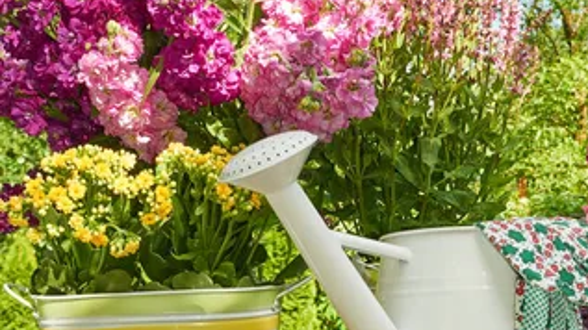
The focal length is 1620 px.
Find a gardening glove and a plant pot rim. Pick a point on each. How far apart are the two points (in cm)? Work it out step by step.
Gardening glove: pixel (551, 284), depth ≈ 157.0 cm
Plant pot rim: pixel (158, 291), depth ≈ 158.2 cm
Gap across the image ≈ 38.2 cm
Depth gap = 158.2 - 157.0 = 1.2 cm
Total distance = √(gap across the image² + depth gap²) = √(38.2² + 1.2²) = 38.2 cm
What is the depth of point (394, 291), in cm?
158.4
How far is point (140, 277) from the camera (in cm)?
167.8
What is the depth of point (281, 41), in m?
1.704
